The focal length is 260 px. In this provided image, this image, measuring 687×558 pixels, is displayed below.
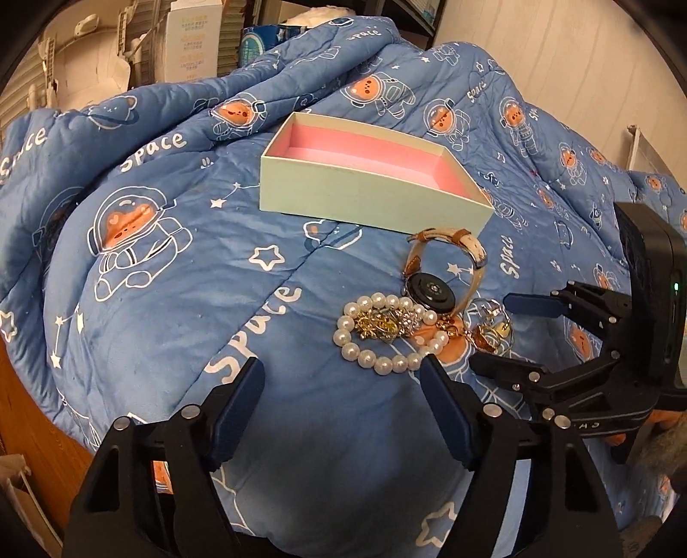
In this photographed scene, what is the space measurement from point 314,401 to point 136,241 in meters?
0.157

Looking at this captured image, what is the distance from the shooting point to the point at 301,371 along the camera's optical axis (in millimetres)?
123

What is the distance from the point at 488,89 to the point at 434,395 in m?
0.560

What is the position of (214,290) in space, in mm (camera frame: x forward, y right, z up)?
(139, -74, -1)

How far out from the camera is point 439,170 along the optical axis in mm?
300

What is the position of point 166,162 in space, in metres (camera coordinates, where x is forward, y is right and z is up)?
(0.187, -0.167, 0.120)

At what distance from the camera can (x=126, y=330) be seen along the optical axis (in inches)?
4.24

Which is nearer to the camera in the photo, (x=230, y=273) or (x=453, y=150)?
(x=230, y=273)

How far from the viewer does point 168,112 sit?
185 mm

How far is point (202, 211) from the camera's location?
0.575ft

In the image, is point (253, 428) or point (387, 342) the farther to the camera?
point (387, 342)

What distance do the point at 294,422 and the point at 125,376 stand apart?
93 mm

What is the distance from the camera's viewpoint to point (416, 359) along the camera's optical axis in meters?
0.137

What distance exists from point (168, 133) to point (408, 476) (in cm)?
34.6

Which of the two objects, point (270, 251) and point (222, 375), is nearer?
point (222, 375)

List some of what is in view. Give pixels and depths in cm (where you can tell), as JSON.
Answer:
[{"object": "pearl bracelet", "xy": [378, 360]}, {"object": "beige strap", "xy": [478, 281], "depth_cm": 15.0}, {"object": "quilt", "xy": [171, 274], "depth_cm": 13.5}]

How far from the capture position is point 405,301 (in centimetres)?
16.3

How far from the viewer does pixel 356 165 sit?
0.289 meters
